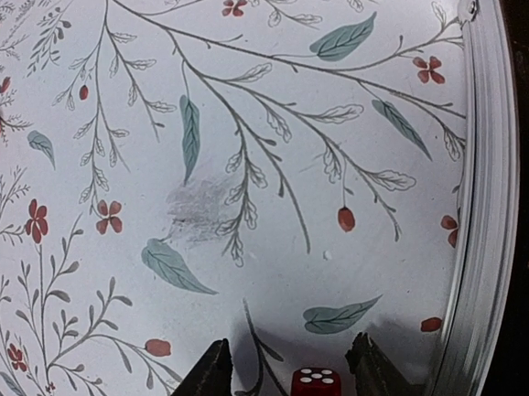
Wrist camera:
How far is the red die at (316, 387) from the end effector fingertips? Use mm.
Roughly 14 millimeters.
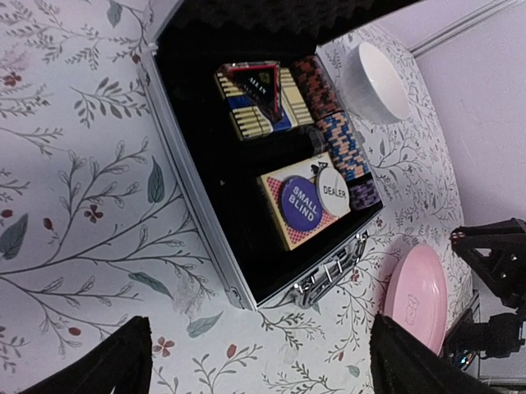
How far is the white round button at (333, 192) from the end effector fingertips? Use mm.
Roughly 179 millimeters.
